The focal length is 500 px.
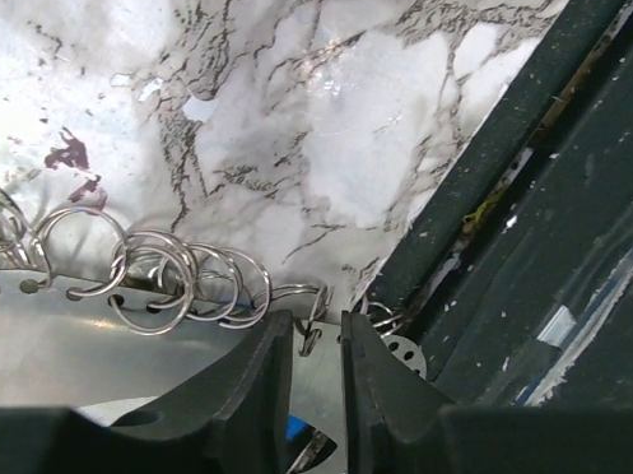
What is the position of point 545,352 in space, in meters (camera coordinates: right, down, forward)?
(0.093, 0.047, 0.196)

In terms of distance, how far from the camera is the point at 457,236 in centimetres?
17.7

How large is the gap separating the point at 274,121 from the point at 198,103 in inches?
0.80

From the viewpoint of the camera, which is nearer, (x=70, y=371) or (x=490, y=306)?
(x=70, y=371)

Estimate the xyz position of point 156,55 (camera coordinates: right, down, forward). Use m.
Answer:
(-0.039, -0.044, 0.124)

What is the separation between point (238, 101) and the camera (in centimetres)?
13.3

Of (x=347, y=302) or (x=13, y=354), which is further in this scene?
(x=347, y=302)

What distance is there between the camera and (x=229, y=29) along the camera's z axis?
127 mm

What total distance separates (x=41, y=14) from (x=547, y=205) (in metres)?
0.159

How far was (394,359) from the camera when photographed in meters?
0.102

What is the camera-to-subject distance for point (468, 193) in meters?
0.174

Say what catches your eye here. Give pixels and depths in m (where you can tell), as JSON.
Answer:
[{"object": "keyring", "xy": [163, 283]}, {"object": "dark rail", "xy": [590, 203], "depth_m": 0.178}]

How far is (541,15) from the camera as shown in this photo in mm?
147

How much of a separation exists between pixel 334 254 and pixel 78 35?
8.8 cm

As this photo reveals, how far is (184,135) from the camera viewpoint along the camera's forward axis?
13.2 cm

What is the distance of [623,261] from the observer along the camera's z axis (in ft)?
0.620

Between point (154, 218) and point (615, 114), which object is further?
point (615, 114)

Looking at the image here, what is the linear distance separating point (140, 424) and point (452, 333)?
13.5 cm
